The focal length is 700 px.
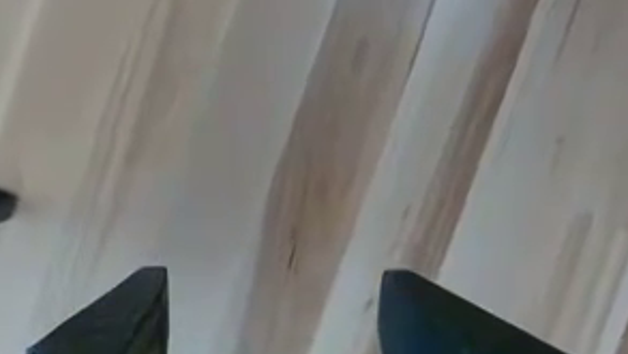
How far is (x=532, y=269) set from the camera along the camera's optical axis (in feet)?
1.128

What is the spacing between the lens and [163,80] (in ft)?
1.095

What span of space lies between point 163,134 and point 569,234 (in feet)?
0.652

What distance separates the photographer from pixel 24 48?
0.330 metres

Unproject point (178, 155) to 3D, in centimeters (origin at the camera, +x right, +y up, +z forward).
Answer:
(-6.6, 1.0, 33.5)

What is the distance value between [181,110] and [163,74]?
0.065 feet

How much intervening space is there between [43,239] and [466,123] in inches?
8.39

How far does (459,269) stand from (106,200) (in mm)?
174

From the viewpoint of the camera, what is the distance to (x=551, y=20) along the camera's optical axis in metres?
0.342

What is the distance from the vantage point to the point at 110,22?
33.2 cm

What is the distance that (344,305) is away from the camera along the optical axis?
340 mm

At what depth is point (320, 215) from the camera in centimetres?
33.8

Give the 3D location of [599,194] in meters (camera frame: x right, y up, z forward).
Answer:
(0.132, -0.008, 0.344)

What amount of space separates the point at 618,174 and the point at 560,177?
0.026 m

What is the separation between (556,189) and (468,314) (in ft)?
0.884

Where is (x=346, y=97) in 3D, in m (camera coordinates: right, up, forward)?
(0.014, 0.038, 0.338)

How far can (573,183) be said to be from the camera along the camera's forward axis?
34.4cm

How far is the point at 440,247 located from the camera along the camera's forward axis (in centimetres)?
34.2
